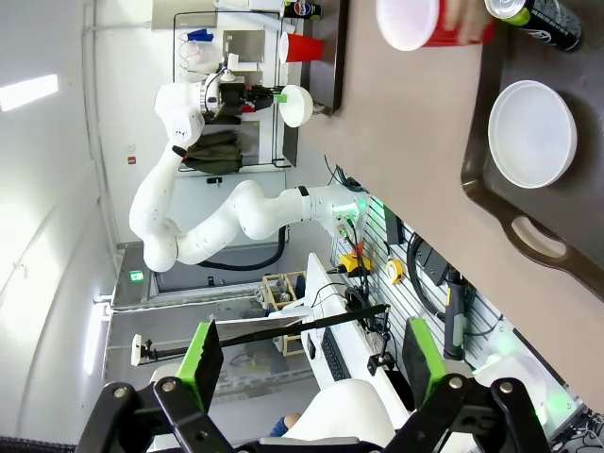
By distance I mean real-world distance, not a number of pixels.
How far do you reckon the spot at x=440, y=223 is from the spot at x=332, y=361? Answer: Roughly 38.7 inches in a straight line.
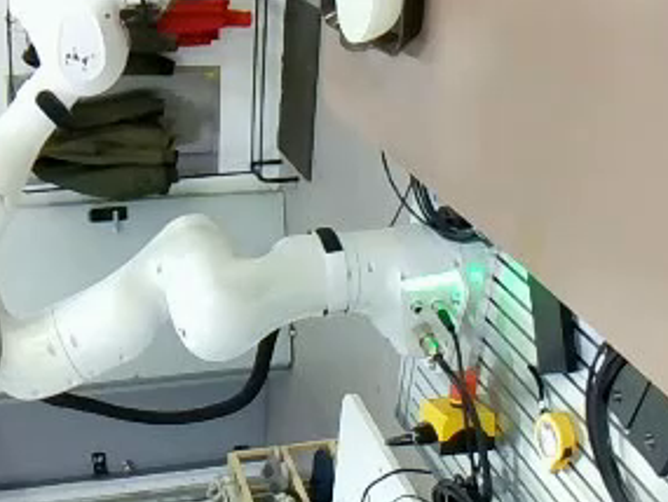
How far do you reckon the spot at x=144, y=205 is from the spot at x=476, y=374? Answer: Roughly 141.8 inches in a straight line.
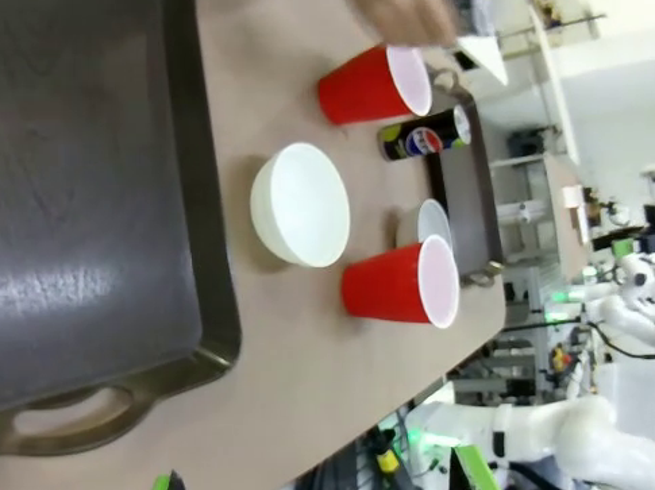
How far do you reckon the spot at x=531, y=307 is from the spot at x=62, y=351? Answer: Roughly 98.3 inches in a straight line.
